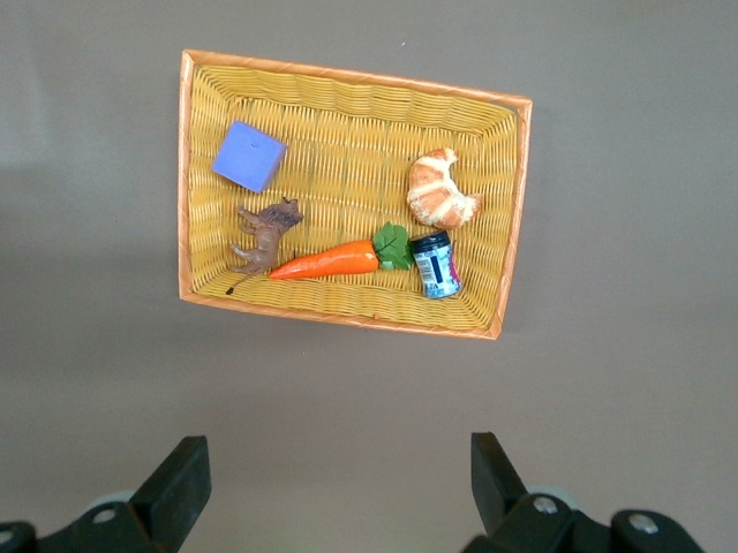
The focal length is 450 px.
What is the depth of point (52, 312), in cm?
59.9
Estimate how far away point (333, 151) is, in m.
0.56
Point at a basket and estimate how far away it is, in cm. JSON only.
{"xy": [352, 127], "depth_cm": 55.7}
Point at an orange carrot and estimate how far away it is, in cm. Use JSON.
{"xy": [352, 258], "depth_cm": 55.5}
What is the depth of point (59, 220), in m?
0.58
